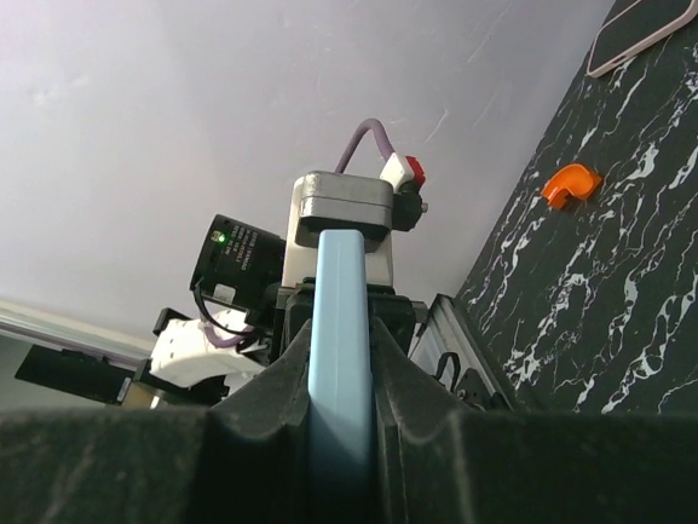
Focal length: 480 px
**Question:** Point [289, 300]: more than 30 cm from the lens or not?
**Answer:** no

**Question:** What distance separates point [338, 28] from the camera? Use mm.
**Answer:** 682

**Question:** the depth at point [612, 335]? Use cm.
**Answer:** 45.7

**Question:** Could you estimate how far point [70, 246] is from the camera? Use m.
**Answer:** 0.791

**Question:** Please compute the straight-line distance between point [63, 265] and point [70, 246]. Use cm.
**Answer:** 4.1

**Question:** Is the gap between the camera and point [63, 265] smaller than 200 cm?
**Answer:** yes

